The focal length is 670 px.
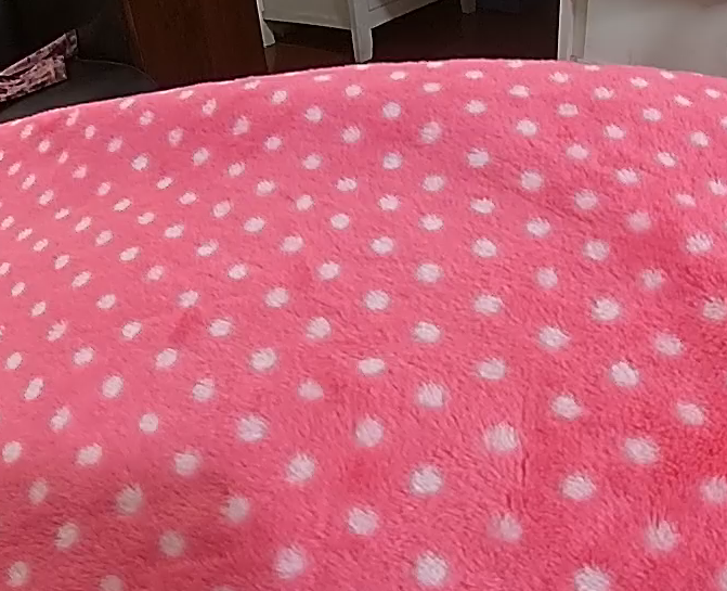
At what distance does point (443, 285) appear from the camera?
17.1 centimetres

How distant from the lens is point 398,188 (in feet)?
0.667

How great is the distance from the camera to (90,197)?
23.7cm

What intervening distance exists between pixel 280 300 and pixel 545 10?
1786 millimetres

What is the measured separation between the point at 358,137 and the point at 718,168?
115 mm

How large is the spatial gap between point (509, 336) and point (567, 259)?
3.2 cm

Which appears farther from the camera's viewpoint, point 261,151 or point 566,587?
point 261,151

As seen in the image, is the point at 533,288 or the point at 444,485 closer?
the point at 444,485

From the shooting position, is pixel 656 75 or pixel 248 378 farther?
pixel 656 75

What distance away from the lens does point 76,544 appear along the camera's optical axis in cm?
13.2

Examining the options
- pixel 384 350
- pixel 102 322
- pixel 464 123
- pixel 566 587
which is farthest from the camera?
pixel 464 123

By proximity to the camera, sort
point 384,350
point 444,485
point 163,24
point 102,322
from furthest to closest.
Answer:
point 163,24
point 102,322
point 384,350
point 444,485

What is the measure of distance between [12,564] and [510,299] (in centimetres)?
13.7

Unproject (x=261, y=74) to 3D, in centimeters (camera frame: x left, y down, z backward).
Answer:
(14.6, -30.4, -87.6)

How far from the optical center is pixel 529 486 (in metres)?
0.125

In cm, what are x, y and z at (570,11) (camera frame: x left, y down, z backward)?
(-35.3, -54.6, -113.0)

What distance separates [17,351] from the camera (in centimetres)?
18.3

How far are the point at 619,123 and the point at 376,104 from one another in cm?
8.1

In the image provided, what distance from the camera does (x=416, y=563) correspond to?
4.61 inches

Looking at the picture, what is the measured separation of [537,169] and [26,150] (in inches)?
8.44

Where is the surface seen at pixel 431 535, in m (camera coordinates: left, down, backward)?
(-0.012, 0.045, -0.121)

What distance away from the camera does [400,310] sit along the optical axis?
0.547 feet

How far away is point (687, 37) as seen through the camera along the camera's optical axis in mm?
998
